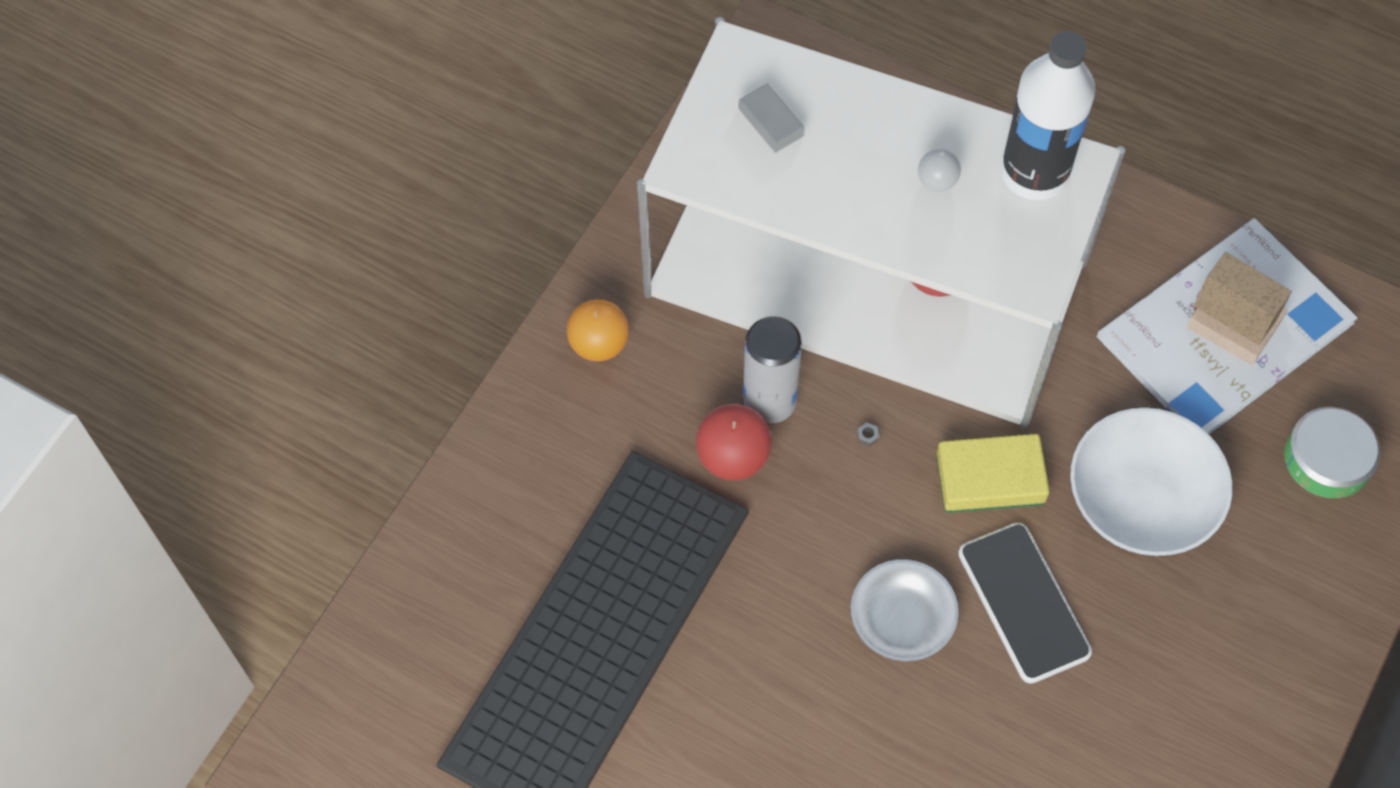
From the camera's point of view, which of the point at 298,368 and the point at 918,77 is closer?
the point at 918,77

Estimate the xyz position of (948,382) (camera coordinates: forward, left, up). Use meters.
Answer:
(2.019, -0.246, 0.011)

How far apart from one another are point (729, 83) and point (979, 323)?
0.357 m

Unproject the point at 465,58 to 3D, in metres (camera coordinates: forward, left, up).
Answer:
(3.256, 0.375, 0.536)

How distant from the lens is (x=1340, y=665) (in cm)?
190.0

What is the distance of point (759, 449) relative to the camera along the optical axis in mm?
1940

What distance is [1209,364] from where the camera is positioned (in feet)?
6.642

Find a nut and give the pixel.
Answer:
(868,429)

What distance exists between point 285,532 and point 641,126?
2.778 ft

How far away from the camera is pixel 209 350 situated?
3029 millimetres

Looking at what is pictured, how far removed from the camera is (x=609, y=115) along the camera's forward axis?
3.206 metres

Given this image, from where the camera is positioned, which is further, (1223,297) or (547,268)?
(547,268)

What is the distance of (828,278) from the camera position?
2071 millimetres

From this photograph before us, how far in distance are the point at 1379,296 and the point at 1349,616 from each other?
1.155 feet

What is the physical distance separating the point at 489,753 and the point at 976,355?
2.033ft

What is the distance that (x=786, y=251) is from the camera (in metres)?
2.085

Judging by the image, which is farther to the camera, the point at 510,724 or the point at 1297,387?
the point at 1297,387

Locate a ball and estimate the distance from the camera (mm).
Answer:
[939,170], 1845 mm

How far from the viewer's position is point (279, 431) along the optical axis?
2.970 metres
